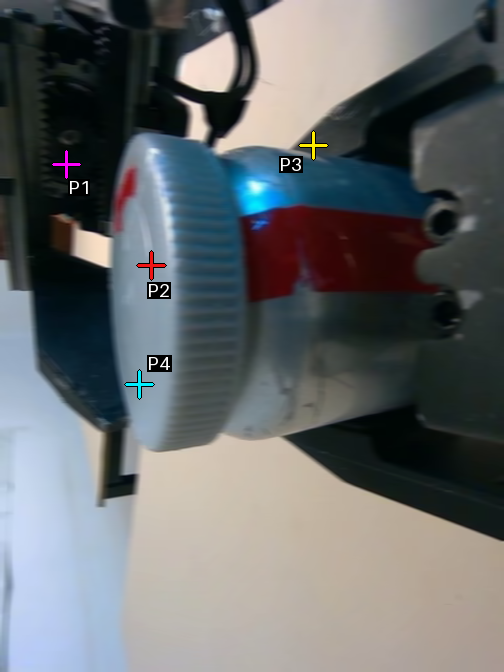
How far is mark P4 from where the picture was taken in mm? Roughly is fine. 77
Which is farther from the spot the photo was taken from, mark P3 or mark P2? mark P3
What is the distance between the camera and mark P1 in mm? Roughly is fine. 130
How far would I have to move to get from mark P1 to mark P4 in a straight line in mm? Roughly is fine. 90
